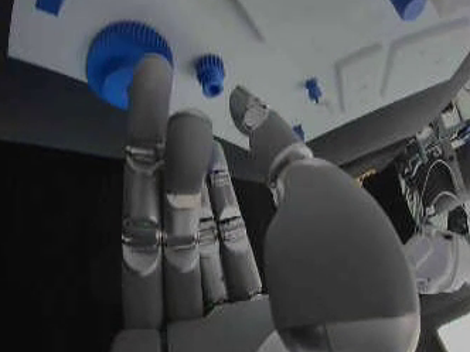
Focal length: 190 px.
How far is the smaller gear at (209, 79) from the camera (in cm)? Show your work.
Physical size ≈ 2.6 cm
Opposite edges: (209, 54), (209, 96)
Apparent size = 96 - 54 = 42 px
Depth = focal length × physical size / apparent size = 190 × 2.6 / 42 = 11.8 cm
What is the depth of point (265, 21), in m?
0.108
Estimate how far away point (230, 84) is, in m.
0.161
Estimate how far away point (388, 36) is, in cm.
13.5
